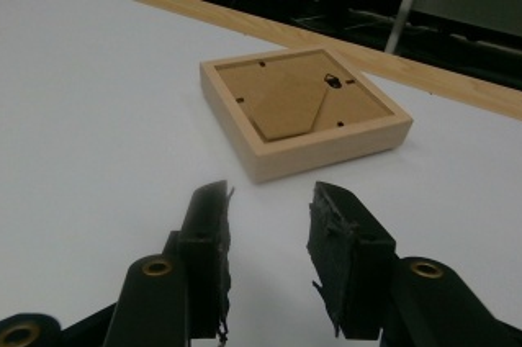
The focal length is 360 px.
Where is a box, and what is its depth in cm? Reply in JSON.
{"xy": [306, 117], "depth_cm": 24.3}
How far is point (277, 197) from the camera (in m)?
0.24
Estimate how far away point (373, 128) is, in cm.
23.9
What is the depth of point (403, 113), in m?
0.25
